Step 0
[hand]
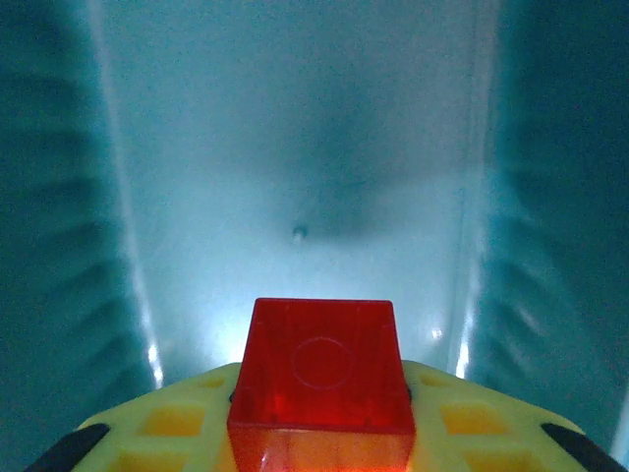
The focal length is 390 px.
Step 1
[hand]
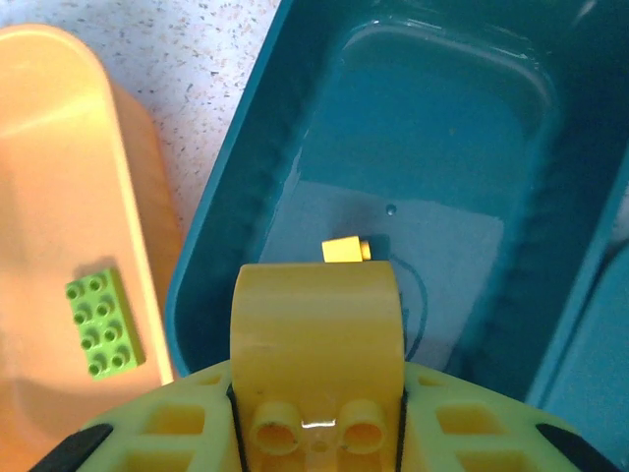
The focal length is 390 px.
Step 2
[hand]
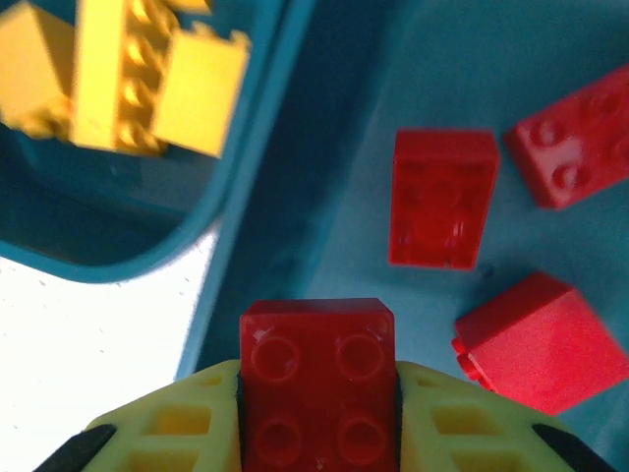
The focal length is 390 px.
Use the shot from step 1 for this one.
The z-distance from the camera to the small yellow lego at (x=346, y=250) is 19.9 cm.
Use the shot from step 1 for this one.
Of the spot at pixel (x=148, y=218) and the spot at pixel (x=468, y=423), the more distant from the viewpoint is the spot at pixel (x=148, y=218).
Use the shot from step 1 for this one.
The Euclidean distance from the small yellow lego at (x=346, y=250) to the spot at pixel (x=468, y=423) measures 13.7 cm.
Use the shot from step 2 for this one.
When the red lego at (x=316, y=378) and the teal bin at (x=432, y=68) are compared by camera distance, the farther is the teal bin.
